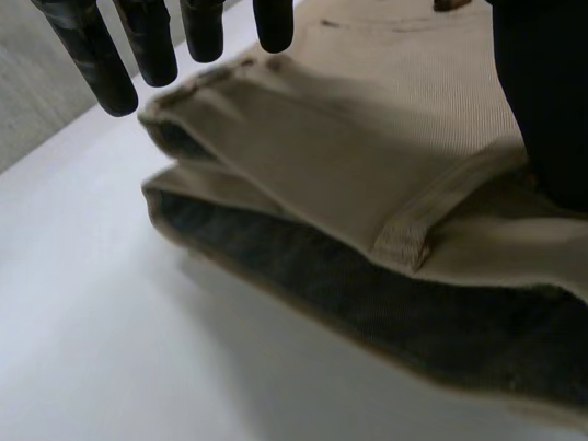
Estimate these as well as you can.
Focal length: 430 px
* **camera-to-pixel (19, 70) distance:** 20.3 inches
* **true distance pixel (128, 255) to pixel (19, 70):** 16.8 inches
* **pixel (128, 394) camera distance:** 6.6 inches
